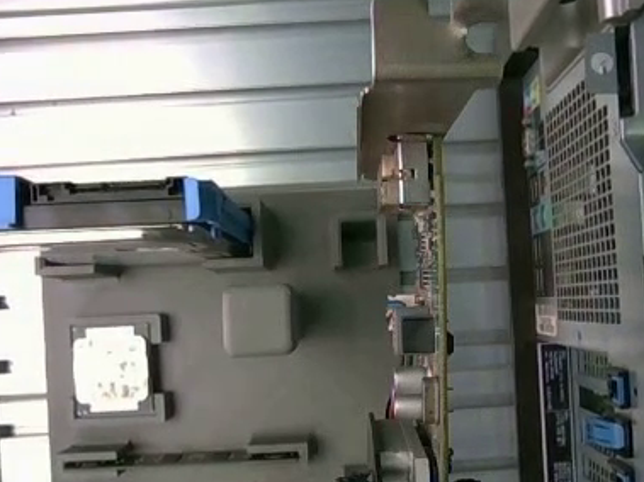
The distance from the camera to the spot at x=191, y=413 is 0.407 metres.
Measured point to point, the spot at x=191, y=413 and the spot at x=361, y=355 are 0.110 metres apart.
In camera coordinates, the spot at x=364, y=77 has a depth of 0.428 metres.
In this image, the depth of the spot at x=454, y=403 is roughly 0.407 metres.
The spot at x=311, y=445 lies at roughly 0.403 metres from the camera.
